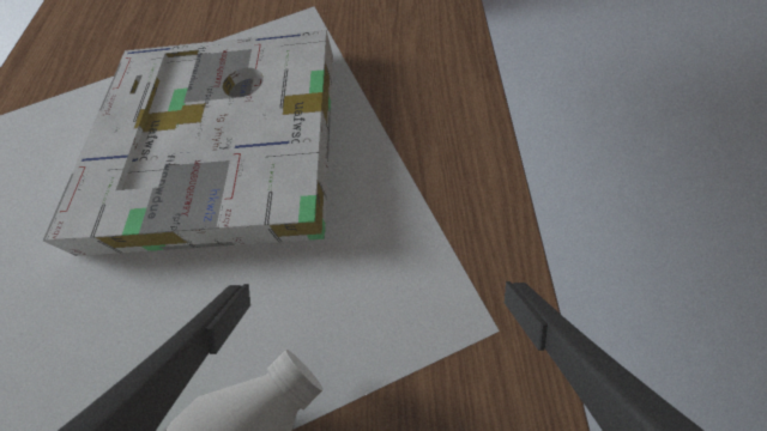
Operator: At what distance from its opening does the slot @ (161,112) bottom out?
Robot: About 0.2 inches.
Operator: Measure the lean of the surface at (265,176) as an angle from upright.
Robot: About 90 deg.
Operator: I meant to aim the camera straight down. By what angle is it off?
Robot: About 28 deg.
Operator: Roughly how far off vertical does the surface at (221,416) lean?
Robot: About 58 deg.
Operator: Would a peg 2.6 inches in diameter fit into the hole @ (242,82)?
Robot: No.
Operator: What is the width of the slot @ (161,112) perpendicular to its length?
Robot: About 1.3 inches.
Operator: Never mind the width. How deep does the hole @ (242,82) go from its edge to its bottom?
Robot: About 0.5 inches.
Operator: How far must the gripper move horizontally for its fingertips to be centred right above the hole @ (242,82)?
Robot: About 9.6 inches.
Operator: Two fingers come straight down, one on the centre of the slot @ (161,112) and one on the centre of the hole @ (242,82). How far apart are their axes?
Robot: About 2.8 inches.
